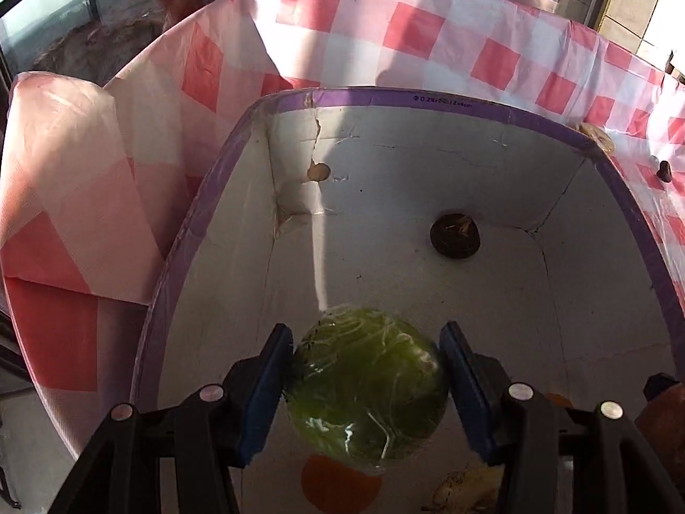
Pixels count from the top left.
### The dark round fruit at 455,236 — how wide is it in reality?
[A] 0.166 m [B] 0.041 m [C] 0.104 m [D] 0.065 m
B

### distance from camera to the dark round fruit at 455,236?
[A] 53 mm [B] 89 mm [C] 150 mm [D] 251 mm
D

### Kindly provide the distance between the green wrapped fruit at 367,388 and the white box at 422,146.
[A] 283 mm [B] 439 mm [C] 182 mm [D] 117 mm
C

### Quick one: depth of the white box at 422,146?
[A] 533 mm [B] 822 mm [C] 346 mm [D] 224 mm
D

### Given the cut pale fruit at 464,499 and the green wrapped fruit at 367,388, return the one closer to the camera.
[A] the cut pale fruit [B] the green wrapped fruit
B

